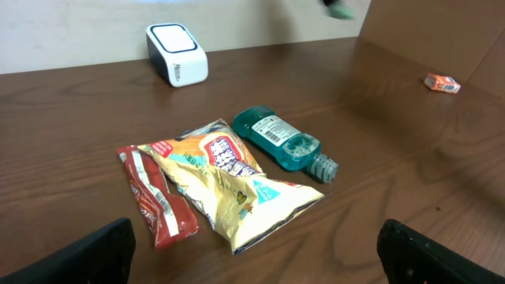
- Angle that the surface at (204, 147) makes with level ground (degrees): 26 deg
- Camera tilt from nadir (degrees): 51 deg
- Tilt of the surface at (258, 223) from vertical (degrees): 23 deg
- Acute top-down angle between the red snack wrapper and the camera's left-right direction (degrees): 56 deg
